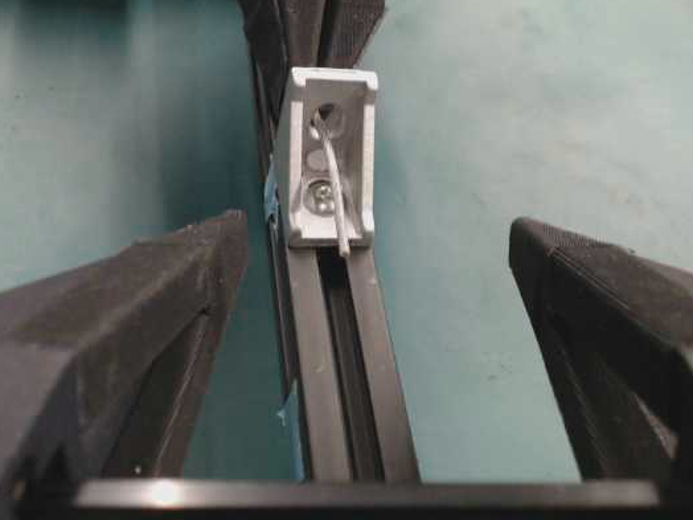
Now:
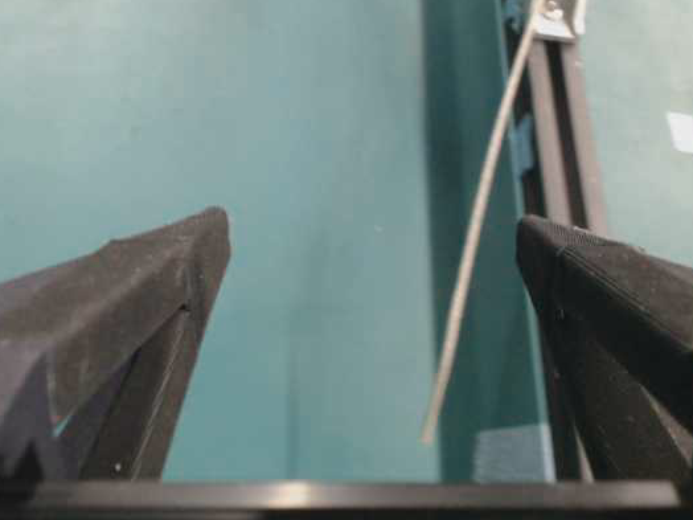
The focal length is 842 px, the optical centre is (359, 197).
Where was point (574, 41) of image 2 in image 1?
[364, 244]
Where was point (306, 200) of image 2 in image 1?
out of view
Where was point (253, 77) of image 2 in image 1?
out of view
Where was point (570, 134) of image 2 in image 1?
[367, 409]
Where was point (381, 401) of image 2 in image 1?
out of view
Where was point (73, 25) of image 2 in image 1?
out of view
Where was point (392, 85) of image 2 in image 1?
hidden
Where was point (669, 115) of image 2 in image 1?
hidden
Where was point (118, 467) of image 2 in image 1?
on the gripper
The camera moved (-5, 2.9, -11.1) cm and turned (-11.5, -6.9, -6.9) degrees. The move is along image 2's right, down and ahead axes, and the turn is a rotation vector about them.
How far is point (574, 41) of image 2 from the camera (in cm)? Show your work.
Same point in image 1: (364, 244)
Lens distortion: small
Without the rotation = (364, 244) rotated by (11.5, 6.9, 6.9) degrees = (471, 80)
Disparity in x = 471 - 574 = -103 px
Pixels from centre = 471 - 359 = 112 px
Depth = (focal length * move right - pixels from centre * move ahead) / disparity = (842 * (-5) - 112 * (-11.1)) / (-103) = (-4210 - (-1243.2)) / (-103) = -2966.8 / (-103) = 28.8 cm
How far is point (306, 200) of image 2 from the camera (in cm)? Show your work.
Same point in image 1: out of view, so can't triangulate
Depth ~ 28.0 cm
